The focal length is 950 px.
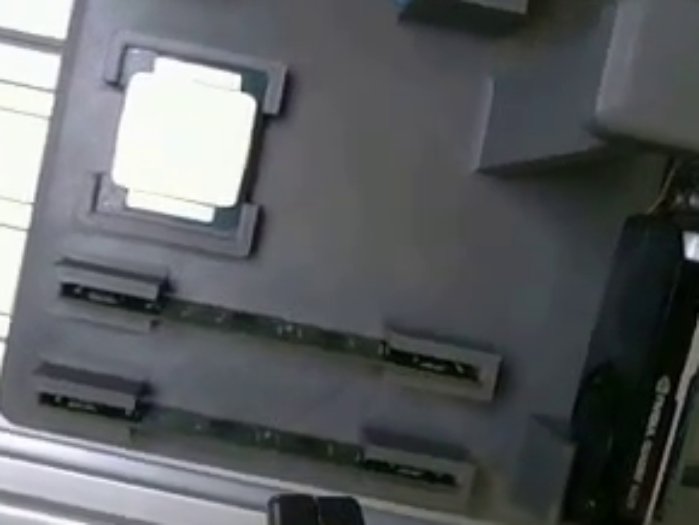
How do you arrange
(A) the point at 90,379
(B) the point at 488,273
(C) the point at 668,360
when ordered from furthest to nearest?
(B) the point at 488,273 → (A) the point at 90,379 → (C) the point at 668,360

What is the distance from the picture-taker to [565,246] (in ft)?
1.069

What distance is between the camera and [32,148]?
0.317 metres

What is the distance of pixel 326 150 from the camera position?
31.7cm

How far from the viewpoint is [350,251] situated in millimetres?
319

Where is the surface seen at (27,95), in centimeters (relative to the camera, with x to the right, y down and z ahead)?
(-11.2, -5.8, 31.9)

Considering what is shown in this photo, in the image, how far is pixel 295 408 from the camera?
0.321 m

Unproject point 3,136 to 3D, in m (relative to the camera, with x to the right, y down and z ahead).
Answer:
(-0.119, -0.044, 0.316)

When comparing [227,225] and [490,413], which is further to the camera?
[490,413]

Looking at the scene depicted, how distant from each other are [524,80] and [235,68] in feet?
0.294

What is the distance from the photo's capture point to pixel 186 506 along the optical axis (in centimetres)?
32.9

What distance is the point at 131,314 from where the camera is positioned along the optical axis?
288 millimetres

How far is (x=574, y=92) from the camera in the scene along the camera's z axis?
0.221 m

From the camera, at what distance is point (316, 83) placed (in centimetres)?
31.5

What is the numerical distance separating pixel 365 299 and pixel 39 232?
112mm

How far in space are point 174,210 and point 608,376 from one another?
0.461 ft

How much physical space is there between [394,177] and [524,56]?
5.8 cm

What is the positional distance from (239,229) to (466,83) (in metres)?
0.090

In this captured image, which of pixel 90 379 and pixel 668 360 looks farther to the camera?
pixel 90 379

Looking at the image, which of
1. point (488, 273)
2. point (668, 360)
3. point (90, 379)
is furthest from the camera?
point (488, 273)

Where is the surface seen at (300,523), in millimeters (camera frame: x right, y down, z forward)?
(-8, 40, 144)

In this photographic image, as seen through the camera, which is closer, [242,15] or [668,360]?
[668,360]

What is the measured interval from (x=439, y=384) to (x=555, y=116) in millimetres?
99
